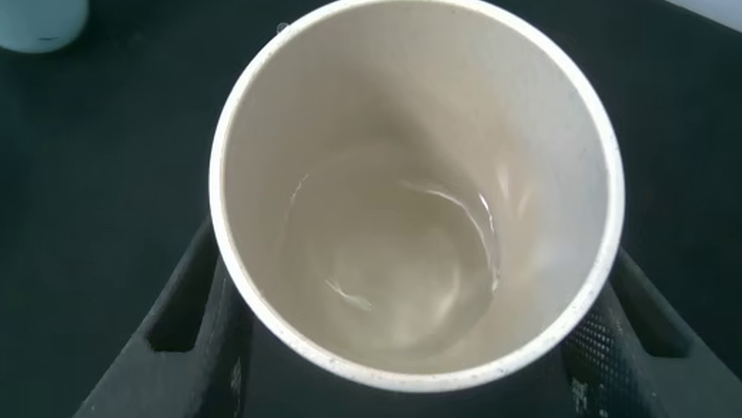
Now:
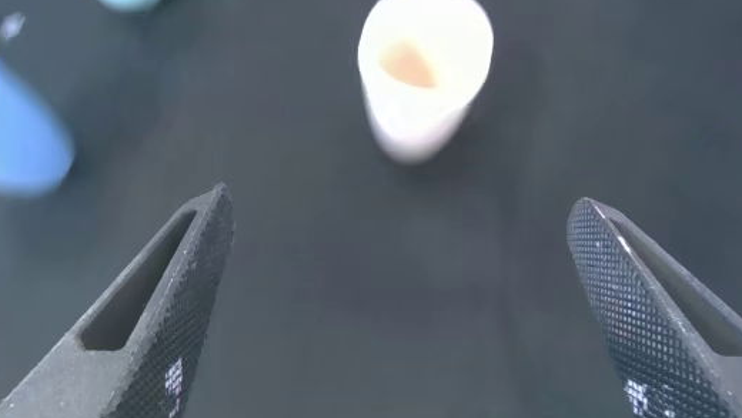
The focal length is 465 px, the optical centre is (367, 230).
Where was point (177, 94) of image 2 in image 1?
[48, 194]
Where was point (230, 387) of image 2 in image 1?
out of view
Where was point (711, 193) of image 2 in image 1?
out of view
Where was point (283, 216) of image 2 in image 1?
out of view
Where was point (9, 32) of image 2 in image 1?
out of view
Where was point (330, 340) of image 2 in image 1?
out of view
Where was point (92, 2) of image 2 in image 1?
out of view
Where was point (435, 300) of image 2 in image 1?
out of view
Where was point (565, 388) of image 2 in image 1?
out of view
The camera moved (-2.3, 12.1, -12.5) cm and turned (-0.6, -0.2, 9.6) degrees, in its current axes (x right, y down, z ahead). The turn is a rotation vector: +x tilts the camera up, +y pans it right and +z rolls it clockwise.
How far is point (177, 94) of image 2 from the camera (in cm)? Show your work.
Same point in image 1: (48, 194)
Lens distortion: small
Corrected for the turn = (48, 194) rotated by (0.6, 0.2, -9.6) degrees = (48, 243)
Parallax in y = 243 - 94 = 149 px
Pixels from centre = 243 - 230 = 13 px
Depth = (focal length × move down - pixels from centre × move ahead) / parallax = (465 × 12.1 - 13 × (-12.5)) / 149 = (5626.5 - (-162.5)) / 149 = 5789 / 149 = 38.9 cm
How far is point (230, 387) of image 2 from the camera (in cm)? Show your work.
Same point in image 1: out of view, so can't triangulate
Depth ≈ 32.2 cm
